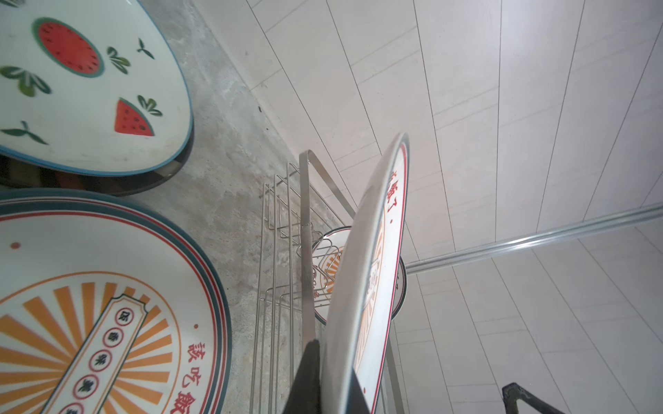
1. What's the camera's distance to point (372, 76)?
18.9 in
2. camera to point (338, 353) distance pls
2.7 in
3. i need the depth for point (151, 353)
6.6 in
4. Estimate depth: point (135, 98).
8.6 in
